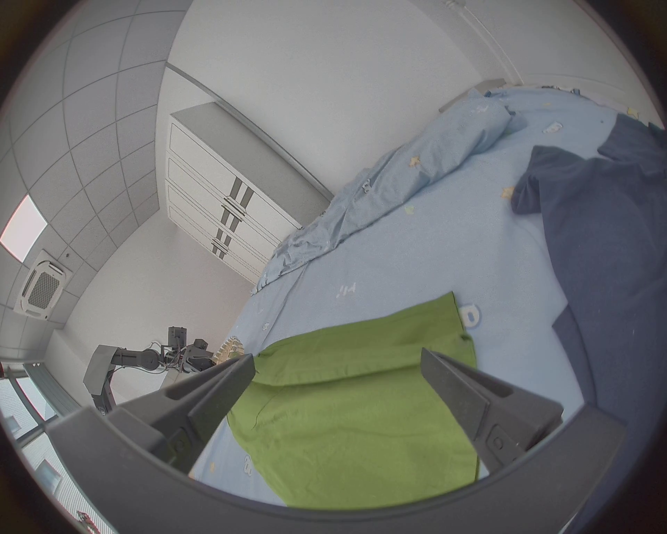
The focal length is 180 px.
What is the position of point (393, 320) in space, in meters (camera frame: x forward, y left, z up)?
(0.227, -0.080, -0.069)

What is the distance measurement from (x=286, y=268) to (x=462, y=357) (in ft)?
2.75

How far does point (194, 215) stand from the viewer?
5.640 ft

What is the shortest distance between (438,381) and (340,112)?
1574mm

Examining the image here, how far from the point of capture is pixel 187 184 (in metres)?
1.37

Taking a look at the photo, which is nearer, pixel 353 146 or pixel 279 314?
pixel 279 314

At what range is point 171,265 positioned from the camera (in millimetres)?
2559

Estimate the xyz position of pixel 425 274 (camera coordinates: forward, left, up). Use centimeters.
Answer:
(23.8, -13.1, -0.9)

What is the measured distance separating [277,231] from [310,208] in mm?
352

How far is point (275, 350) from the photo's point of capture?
15.85 inches

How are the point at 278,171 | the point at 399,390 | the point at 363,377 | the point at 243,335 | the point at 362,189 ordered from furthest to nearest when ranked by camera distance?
the point at 278,171 > the point at 243,335 > the point at 362,189 > the point at 363,377 > the point at 399,390

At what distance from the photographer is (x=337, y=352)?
9.95 inches

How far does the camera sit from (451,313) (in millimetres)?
170

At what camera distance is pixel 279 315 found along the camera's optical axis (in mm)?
576

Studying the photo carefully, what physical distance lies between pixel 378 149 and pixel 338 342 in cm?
143.3

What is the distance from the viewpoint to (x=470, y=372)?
0.06 meters

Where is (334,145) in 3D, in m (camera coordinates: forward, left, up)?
(1.296, -0.011, 0.992)

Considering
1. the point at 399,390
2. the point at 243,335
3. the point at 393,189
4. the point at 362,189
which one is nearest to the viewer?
the point at 399,390

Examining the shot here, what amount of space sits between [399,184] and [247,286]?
349.2 cm

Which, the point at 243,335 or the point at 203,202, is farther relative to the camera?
the point at 203,202

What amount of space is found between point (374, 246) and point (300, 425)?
36.0 cm

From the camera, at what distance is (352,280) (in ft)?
1.24

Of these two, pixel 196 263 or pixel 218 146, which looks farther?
pixel 196 263
